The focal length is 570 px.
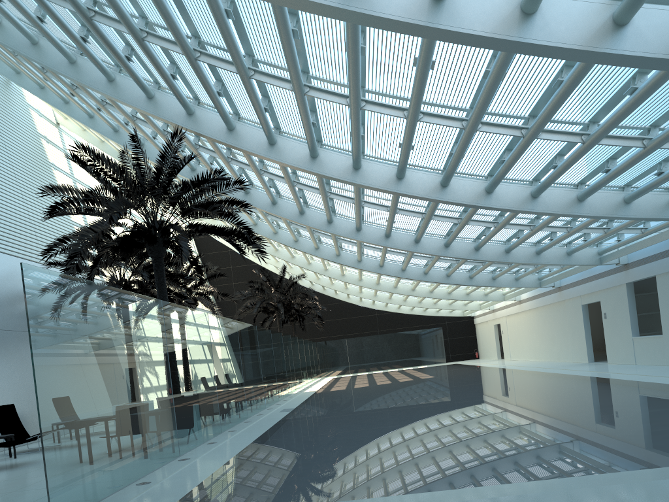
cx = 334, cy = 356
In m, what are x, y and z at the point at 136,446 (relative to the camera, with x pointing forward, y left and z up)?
(7.87, 2.73, -1.23)

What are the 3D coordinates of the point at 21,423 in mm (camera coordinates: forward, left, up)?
(13899, 7628, -1630)

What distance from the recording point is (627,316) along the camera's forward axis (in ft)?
60.2

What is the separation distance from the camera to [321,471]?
7106mm

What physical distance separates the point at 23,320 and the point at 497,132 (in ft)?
47.9

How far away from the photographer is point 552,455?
254 inches

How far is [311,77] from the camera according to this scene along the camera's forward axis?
369 inches

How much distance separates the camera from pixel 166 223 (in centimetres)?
1208

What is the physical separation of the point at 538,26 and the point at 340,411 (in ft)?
33.5

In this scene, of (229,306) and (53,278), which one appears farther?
(229,306)

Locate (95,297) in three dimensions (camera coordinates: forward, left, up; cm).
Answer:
(715, 300, 74)

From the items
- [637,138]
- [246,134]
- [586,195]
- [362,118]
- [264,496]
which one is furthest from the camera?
[246,134]

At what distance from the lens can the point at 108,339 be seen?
7.37 meters

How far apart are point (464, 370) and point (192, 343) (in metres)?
19.5

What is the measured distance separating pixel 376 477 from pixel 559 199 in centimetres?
847

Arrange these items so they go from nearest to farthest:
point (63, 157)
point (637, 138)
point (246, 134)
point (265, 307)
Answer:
point (637, 138) < point (246, 134) < point (63, 157) < point (265, 307)

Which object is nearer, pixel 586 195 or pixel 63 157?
pixel 586 195

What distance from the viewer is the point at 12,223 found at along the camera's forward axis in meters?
18.4

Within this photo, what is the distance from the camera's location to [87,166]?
12.5 metres

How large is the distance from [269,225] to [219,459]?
1564 centimetres

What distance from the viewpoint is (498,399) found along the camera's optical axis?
13046 mm

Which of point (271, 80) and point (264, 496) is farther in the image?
point (271, 80)

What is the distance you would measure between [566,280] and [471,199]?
1290cm
